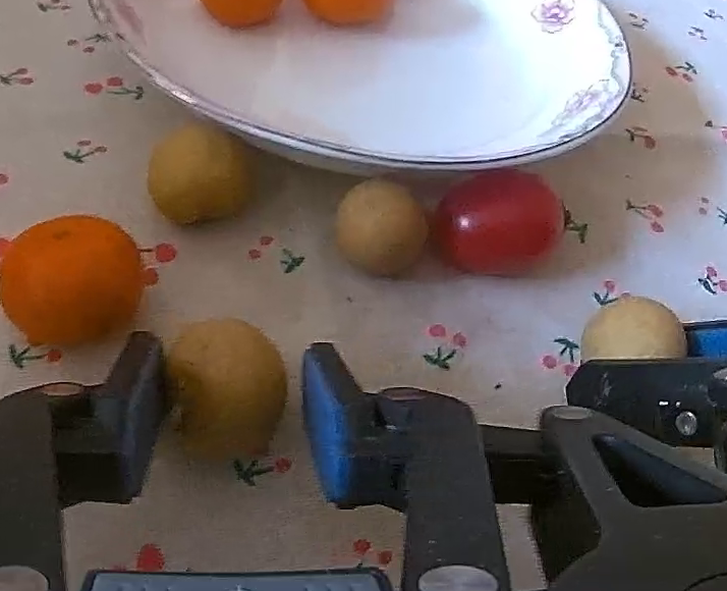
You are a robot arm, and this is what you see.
Taking depth into account, the tan fruit at (226, 385) and the white flowered plate at (445, 98) are 6 inches apart.
The z-distance from the camera to the red tomato at (498, 222) is 8 inches.
The white flowered plate at (445, 98) sits 10 inches from the camera.
Measured from the camera, the spot at pixel (645, 131) is 11 inches away.
From the camera's viewpoint, the farther of the loose orange at (70, 278) and the spot at pixel (467, 197) is the spot at pixel (467, 197).
Out of the spot at pixel (670, 254) and the tan fruit at (226, 385), closest to the camera is the tan fruit at (226, 385).
